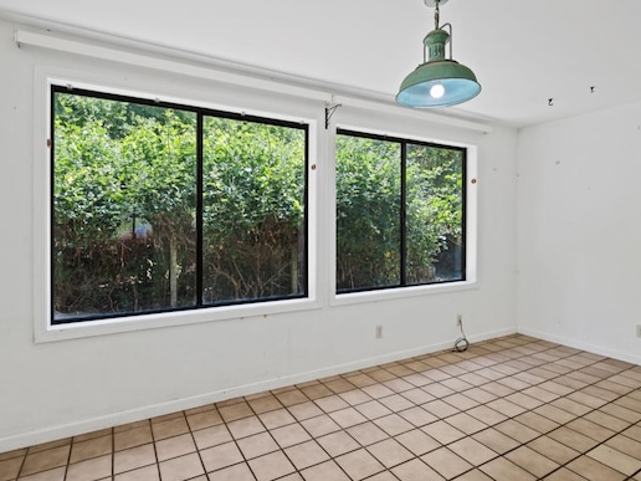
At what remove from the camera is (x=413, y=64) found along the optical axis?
277 centimetres

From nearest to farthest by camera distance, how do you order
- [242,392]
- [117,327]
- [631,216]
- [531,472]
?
[531,472]
[117,327]
[242,392]
[631,216]

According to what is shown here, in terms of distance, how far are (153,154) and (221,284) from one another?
42.4 inches

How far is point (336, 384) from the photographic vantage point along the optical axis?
3.20 metres

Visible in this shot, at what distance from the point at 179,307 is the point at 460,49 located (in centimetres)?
263

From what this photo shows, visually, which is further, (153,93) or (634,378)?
(634,378)

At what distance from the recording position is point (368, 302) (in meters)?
3.56

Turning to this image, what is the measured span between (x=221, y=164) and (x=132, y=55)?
3.07 feet

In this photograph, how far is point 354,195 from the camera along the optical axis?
3675 mm

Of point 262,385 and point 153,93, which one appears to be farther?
point 262,385

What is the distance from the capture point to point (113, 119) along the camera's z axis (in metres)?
2.61

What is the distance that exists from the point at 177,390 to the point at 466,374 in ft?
7.77

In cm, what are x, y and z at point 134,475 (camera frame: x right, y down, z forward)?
(-96, 122, 203)

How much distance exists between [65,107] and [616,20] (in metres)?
3.32

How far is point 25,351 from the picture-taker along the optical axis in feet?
7.39

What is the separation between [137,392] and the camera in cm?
257

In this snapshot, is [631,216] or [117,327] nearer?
[117,327]

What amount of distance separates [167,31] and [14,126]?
1037mm

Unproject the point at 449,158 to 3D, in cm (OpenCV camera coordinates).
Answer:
(142, -91, 433)

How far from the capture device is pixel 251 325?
2.99 meters

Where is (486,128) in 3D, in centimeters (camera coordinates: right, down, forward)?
(175, -119, 413)

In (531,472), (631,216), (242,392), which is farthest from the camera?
(631,216)

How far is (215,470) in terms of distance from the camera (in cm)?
208
